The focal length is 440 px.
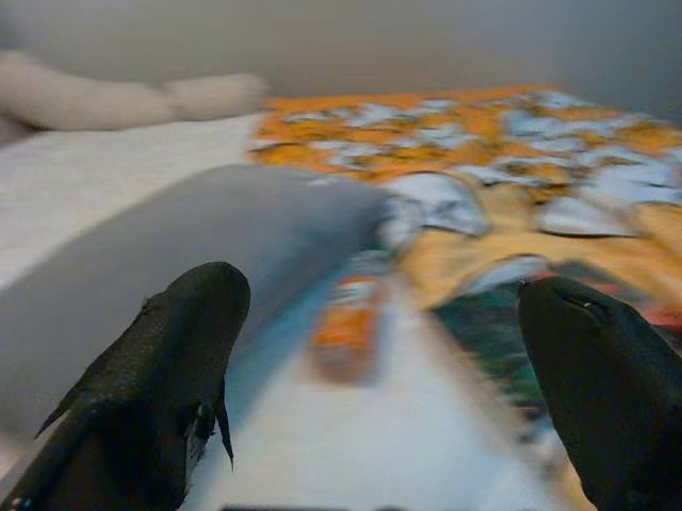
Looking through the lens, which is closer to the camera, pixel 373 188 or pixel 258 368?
pixel 258 368

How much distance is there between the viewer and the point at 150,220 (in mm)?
384

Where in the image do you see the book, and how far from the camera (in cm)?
(501,341), 38.1 cm

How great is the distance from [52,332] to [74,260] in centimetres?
7.6

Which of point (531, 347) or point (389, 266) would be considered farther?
point (389, 266)

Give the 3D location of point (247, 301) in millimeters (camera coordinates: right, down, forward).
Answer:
(-23, 11, 106)

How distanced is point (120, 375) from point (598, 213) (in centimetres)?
55.8

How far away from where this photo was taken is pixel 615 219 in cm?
49.1

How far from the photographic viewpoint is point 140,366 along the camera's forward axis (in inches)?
2.44

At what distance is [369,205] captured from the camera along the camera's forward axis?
1.665 ft

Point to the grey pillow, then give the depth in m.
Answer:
(204, 250), 0.361 m

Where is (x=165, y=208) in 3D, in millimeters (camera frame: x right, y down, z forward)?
(-164, -45, 402)

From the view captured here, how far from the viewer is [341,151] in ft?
2.775

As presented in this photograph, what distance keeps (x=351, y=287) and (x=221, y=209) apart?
5.66 inches

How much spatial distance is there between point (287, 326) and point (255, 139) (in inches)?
26.59

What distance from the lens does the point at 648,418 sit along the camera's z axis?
6.1 cm

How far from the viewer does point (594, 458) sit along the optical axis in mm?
75

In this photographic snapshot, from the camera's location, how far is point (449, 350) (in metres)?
0.401

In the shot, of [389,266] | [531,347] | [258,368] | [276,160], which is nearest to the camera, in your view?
[531,347]
